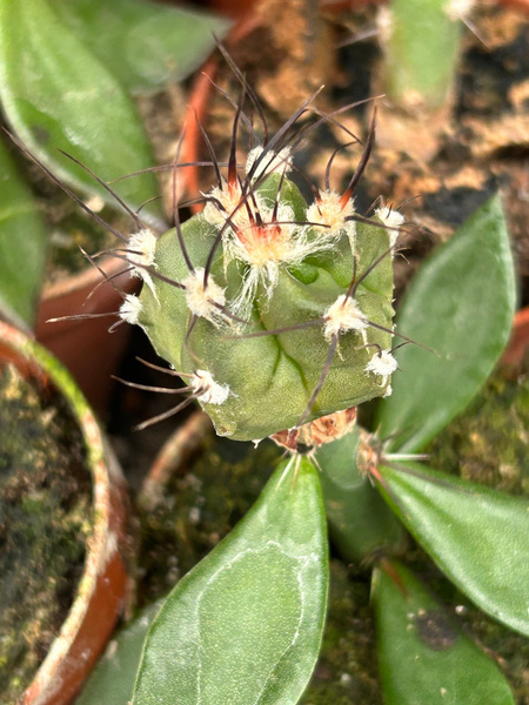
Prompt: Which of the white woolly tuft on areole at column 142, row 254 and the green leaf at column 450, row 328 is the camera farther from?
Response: The green leaf

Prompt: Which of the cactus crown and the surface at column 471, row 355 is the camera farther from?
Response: The surface at column 471, row 355

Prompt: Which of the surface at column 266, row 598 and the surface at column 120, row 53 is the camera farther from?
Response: The surface at column 120, row 53

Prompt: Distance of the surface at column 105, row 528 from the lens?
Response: 141 millimetres

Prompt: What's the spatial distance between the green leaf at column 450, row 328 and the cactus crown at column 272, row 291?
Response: 44 millimetres

